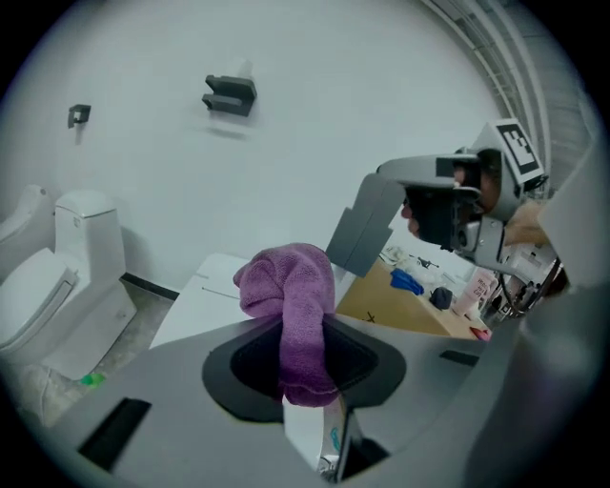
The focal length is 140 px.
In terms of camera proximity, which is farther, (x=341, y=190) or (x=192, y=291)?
(x=341, y=190)

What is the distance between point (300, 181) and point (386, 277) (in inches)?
20.79

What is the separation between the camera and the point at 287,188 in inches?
20.99

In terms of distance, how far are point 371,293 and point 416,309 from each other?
0.214m

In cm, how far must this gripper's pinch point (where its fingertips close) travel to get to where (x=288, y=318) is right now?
2.7

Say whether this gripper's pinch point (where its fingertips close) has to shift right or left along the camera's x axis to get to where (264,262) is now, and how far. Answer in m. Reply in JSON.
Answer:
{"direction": "left", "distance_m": 0.038}

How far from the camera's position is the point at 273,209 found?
22.10 inches

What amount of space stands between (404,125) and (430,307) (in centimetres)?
76.5

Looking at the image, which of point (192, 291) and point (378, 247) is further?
point (192, 291)

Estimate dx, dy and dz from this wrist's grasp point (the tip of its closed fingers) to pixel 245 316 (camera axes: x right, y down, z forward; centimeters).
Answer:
(-16.5, 14.1, 23.7)

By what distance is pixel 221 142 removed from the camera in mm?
423

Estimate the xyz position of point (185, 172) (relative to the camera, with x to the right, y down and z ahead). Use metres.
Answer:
(-0.474, -0.291, 0.442)

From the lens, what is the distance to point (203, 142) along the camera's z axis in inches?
16.11

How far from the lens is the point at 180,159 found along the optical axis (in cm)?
41.7

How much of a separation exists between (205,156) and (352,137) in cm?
57.1

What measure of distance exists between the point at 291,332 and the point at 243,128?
24.34 inches

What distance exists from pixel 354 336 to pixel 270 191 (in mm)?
551

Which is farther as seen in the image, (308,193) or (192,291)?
(308,193)

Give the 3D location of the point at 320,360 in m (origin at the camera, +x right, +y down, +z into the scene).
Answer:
(0.011, 0.079, 0.082)

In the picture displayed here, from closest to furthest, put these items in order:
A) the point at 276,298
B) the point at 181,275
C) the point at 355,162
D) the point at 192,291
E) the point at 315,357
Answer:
the point at 315,357, the point at 276,298, the point at 192,291, the point at 355,162, the point at 181,275

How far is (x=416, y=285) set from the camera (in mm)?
464

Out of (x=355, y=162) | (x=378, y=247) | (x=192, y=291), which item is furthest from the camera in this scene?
(x=355, y=162)

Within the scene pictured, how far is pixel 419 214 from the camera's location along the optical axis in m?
0.139

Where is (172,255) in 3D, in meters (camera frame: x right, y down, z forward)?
(-0.673, 0.058, 0.581)

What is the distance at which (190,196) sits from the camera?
48.7 centimetres

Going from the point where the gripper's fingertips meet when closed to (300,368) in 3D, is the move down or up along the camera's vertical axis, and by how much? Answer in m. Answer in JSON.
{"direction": "down", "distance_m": 0.027}

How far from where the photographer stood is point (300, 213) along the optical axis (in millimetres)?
583
